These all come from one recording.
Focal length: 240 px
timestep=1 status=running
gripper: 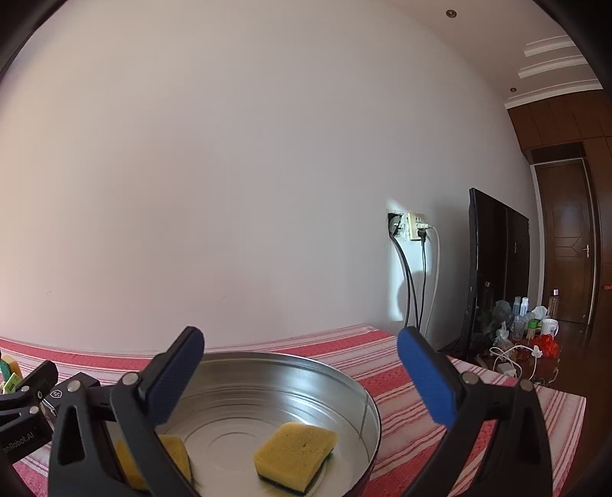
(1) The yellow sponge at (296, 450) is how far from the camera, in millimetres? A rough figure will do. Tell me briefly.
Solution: The depth is 147 millimeters.
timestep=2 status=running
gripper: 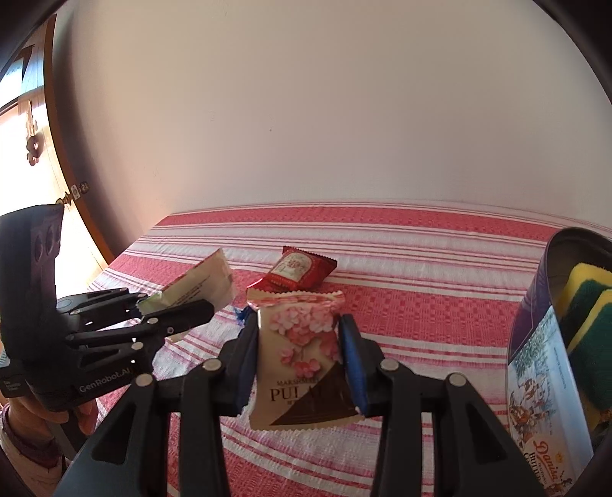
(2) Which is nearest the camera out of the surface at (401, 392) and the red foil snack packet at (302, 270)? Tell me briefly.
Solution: Closer: the surface at (401, 392)
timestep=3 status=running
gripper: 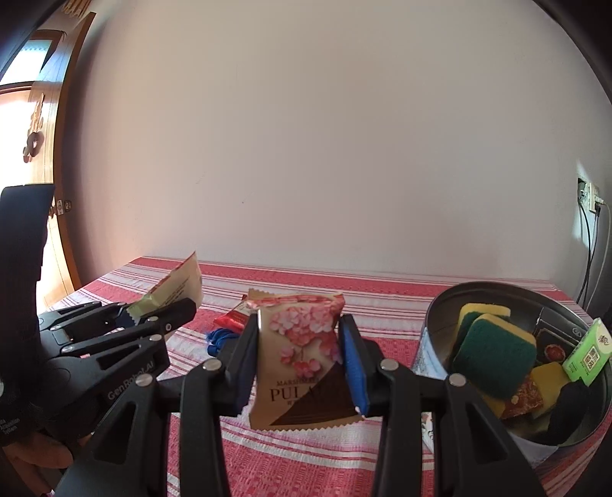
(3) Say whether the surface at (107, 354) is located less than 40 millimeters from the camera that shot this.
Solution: No
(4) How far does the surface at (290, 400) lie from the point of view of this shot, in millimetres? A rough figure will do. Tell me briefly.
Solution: Looks like 86 millimeters.
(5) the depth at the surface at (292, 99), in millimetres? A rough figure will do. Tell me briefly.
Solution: Depth: 352 millimeters.
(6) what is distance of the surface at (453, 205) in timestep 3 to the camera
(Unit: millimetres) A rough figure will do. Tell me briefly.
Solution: It's 362 millimeters away.
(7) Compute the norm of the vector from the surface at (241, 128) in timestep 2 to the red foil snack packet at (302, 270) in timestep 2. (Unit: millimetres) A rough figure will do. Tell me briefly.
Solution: 282 millimeters or so.
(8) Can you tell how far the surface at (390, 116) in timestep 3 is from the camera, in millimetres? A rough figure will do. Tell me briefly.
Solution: That's 331 millimeters.
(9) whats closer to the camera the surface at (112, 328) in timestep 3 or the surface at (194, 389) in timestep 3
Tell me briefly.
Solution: It's the surface at (194, 389) in timestep 3.
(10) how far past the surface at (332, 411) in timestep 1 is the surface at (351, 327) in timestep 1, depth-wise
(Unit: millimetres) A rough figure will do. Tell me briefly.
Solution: 342 millimeters farther.
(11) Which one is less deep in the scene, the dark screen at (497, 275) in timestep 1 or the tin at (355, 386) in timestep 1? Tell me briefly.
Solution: The tin is closer to the camera.
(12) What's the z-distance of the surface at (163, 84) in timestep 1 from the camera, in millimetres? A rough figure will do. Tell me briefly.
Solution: Depth: 361 millimeters.
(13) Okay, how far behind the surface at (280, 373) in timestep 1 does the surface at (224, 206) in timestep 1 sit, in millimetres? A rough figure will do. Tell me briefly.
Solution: The surface at (224, 206) in timestep 1 sits 174 millimeters further back.
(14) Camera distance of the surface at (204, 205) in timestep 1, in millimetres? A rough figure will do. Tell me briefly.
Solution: Around 435 millimeters.
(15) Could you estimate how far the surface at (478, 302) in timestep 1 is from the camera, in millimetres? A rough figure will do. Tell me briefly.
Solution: About 530 millimeters.
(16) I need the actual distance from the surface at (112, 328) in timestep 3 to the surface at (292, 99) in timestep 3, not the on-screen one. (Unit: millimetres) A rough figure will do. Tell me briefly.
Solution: I'd say 427 millimeters.
